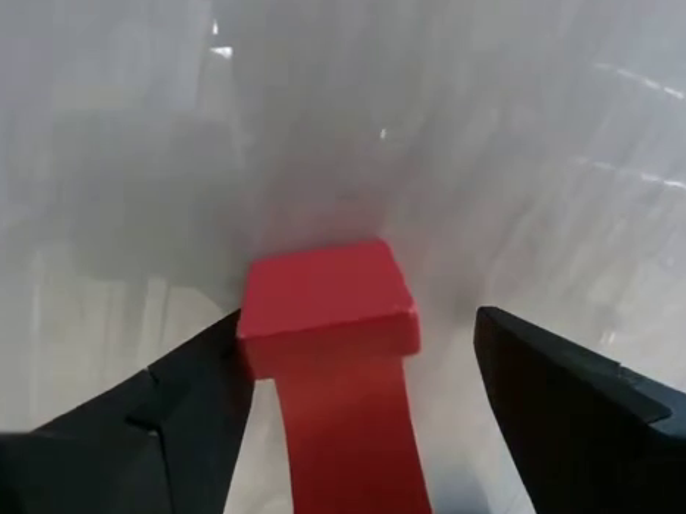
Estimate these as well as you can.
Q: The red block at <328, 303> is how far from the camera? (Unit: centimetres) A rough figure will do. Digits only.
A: 8
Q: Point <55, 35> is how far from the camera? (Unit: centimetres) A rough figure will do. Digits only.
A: 8
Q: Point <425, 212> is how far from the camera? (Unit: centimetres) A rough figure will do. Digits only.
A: 9
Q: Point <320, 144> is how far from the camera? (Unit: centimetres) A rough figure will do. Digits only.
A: 9
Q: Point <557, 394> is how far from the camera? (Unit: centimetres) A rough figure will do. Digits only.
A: 8
